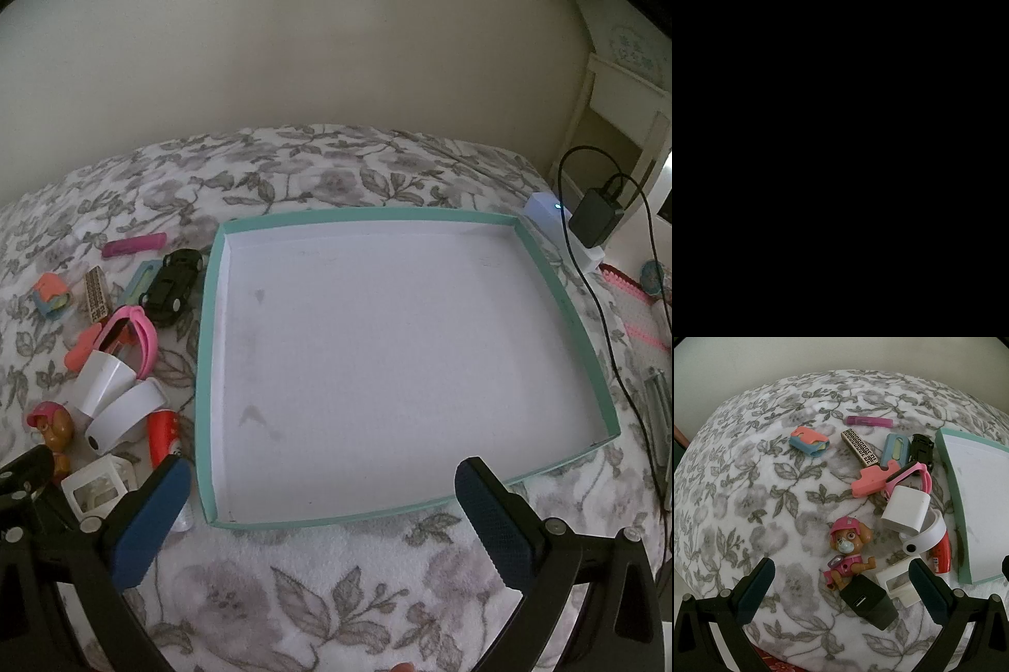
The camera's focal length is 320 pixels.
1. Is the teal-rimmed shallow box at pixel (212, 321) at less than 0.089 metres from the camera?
No
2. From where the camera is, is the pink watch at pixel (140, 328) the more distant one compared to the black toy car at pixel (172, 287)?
No
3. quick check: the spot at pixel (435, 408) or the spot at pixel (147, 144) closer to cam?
The spot at pixel (435, 408)
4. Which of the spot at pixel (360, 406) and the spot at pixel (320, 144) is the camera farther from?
The spot at pixel (320, 144)
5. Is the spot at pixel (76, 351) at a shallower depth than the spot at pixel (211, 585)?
No
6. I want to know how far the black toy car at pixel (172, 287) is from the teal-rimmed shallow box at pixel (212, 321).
0.053 metres
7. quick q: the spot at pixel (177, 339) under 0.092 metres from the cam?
No
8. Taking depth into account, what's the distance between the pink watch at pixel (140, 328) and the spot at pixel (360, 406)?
0.159 metres
